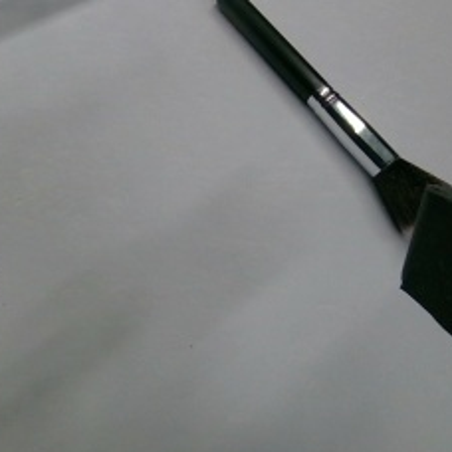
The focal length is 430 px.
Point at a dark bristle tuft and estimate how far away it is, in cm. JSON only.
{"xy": [401, 183], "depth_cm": 18.1}
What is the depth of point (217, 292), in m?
0.160
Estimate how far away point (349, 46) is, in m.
0.217
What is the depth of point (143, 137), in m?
0.182
